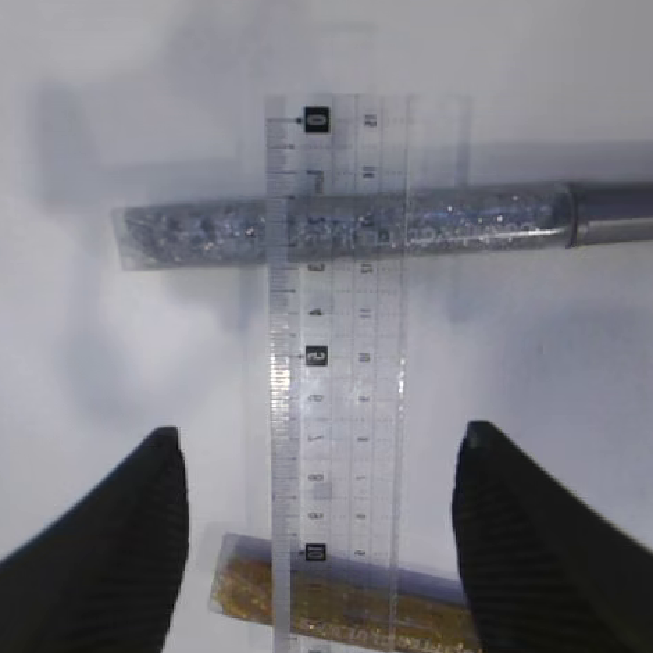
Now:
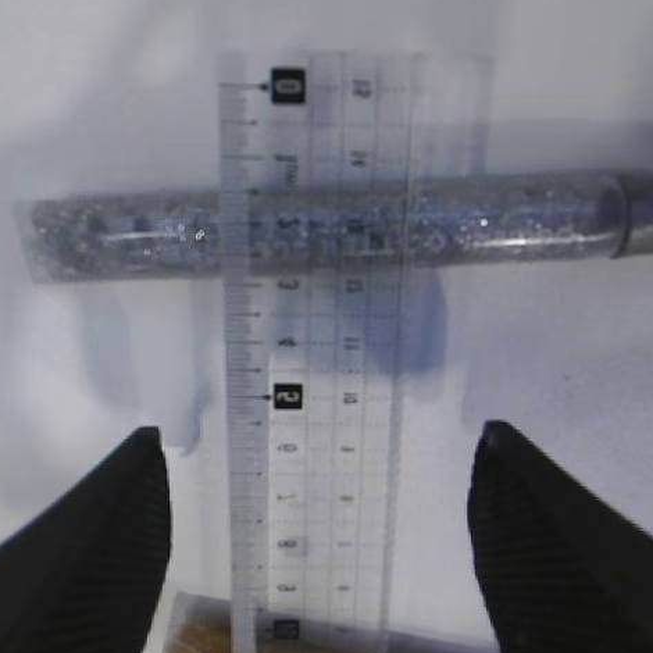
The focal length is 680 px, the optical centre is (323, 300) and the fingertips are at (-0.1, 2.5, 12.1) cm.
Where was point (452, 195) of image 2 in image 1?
[440, 199]
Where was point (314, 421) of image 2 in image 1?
[336, 375]
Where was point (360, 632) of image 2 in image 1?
[375, 568]
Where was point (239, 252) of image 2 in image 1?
[280, 243]
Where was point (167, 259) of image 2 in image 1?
[225, 249]
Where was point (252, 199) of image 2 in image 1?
[289, 203]
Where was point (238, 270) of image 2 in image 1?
[278, 257]
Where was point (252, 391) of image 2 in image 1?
[288, 351]
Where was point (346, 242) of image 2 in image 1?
[360, 235]
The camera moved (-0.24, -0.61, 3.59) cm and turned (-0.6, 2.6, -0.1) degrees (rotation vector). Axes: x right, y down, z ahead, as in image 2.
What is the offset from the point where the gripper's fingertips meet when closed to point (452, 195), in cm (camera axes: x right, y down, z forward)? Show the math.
In image 1: (440, 199)
Lens distortion: small
Without the rotation = (440, 199) rotated by (0.6, -2.6, 0.1) degrees = (409, 193)
Parallax in x = 409 - 452 = -43 px
Pixels from centre = 409 - 323 = 86 px
Depth = (focal length · move right - pixels from centre · move ahead) / parallax = (680 · (-0.24) - 86 · 3.59) / (-43) = (-163.2 - 308.74) / (-43) = -471.94 / (-43) = 11.0 cm
Right of the camera = (x - centre x) · depth / focal length = (452 - 323) · 11.0 / 680 = 2.1 cm
Down from the camera = (y - centre y) · depth / focal length = (195 - 300) · 11.0 / 680 = -1.7 cm
Offset = (right, down, depth) - fingertips = (2.1, -1.7, 11.0) - (-0.1, 2.5, 12.1) = (2.2, -4.2, -1.1) cm
Is that point where the fingertips would close? no
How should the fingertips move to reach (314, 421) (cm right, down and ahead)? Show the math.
In image 1: (336, 375)
Lens distortion: small
Without the rotation = (336, 375) rotated by (0.6, -2.6, 0.1) degrees = (305, 368)
Parallax in y = 368 - 421 = -53 px
Pixels from centre = 368 - 300 = 68 px
Depth = (focal length · move down - pixels from centre · move ahead) / parallax = (680 · (-0.61) - 68 · 3.59) / (-53) = (-414.8 - 244.12) / (-53) = -658.92 / (-53) = 12.4 cm
Right of the camera = (x - centre x) · depth / focal length = (314 - 323) · 12.4 / 680 = -0.2 cm
Down from the camera = (y - centre y) · depth / focal length = (421 - 300) · 12.4 / 680 = 2.2 cm
Offset = (right, down, depth) - fingertips = (-0.2, 2.2, 12.4) - (-0.1, 2.5, 12.1) = (-0.1, -0.3, 0.3) cm
Is that point where the fingertips would close? yes
